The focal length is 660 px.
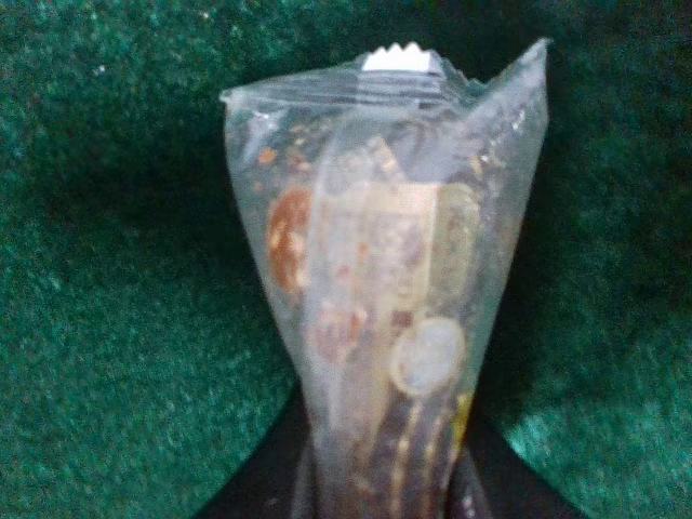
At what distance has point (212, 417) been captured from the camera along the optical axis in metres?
0.136

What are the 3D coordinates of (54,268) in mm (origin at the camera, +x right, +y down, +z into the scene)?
(-58, 3, 134)

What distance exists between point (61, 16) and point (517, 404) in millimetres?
113

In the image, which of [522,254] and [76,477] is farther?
[76,477]

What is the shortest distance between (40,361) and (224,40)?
0.076 metres

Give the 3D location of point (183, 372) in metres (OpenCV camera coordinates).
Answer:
(-0.033, 0.024, 0.135)

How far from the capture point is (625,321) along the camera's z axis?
122 mm

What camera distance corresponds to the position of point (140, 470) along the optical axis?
140mm

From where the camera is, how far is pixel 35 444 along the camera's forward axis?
0.466 feet

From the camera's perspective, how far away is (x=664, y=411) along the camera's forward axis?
12.5 cm

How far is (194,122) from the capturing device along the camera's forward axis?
0.408 ft

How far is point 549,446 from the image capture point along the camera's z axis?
129 millimetres

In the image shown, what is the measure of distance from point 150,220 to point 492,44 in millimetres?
72

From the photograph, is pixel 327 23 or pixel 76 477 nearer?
pixel 327 23

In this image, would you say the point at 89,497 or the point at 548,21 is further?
the point at 89,497

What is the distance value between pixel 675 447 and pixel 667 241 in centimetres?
4.0

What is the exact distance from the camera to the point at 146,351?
13.5cm

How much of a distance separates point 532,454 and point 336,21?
3.55 inches

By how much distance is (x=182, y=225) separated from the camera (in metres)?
0.129

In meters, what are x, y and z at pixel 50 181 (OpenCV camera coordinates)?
(-0.058, -0.015, 0.130)

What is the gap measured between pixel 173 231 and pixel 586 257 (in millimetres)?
78
